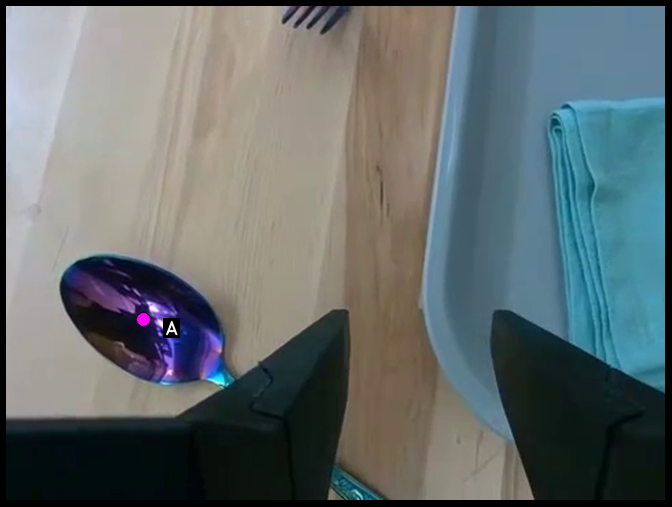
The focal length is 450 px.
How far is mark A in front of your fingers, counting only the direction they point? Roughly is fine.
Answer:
5 cm
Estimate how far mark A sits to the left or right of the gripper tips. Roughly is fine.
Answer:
10 cm to the left
